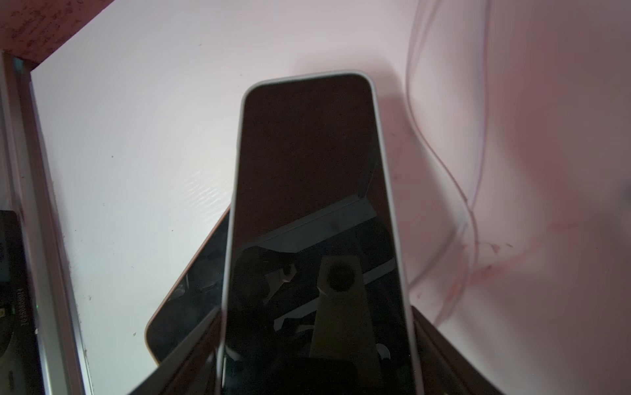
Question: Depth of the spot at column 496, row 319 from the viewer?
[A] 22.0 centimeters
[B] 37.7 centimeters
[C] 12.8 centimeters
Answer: C

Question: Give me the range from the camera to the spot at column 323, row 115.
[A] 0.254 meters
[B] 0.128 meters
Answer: B

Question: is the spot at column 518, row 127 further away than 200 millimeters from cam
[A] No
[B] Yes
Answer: A

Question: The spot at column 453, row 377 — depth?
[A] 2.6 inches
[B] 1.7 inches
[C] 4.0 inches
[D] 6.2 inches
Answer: A

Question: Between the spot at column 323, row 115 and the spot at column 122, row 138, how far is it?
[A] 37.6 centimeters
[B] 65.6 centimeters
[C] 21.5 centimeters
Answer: C

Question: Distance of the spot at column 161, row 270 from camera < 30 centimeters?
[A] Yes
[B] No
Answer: A

